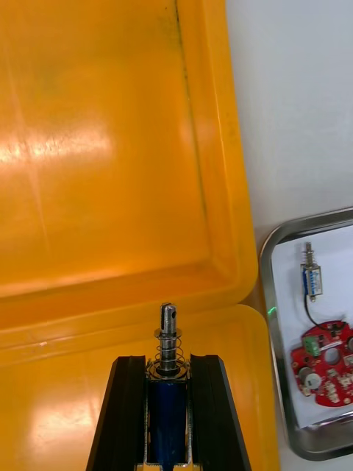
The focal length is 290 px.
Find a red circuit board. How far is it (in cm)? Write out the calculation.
Location: (336, 385)
Edge pixels: (322, 323), (322, 405)
Span in pixels = 405 - 323 = 82 px
Actual span ≈ 8.7 cm
Depth = focal length · actual span / span in pixels = 290 · 8.7 / 82 = 30.8 cm
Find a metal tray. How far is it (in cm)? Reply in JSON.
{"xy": [336, 437], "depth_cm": 30.5}
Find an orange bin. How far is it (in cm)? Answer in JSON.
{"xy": [121, 163], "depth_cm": 26.6}
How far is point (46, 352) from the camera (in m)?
0.216
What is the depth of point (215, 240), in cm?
27.1
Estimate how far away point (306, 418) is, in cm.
31.4
